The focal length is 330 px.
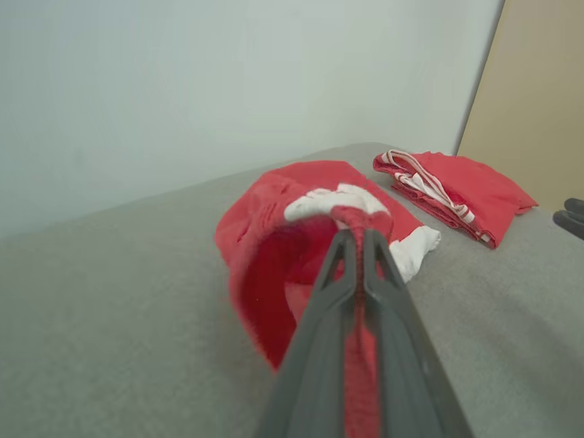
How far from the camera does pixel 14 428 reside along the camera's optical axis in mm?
190

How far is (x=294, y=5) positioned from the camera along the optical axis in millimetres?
616

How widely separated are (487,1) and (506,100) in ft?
1.03

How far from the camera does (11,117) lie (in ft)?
1.46

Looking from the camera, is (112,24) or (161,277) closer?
(161,277)

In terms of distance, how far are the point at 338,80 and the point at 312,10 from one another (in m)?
0.16

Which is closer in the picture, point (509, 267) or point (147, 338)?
point (147, 338)

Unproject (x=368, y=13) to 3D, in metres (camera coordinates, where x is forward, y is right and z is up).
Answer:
(0.723, 0.172, 0.468)

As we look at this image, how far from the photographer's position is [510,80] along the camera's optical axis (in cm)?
92.2

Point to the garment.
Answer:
(264,224)

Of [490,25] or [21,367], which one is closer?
[21,367]

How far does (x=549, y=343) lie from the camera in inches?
10.75

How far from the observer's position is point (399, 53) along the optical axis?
836mm

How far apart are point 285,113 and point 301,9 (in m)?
0.20

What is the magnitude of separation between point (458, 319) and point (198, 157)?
51.4cm

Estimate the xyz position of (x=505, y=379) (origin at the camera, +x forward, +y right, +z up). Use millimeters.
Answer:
(241, 179, -136)

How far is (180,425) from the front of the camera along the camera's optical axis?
0.20 metres

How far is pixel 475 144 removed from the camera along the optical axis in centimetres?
107.8
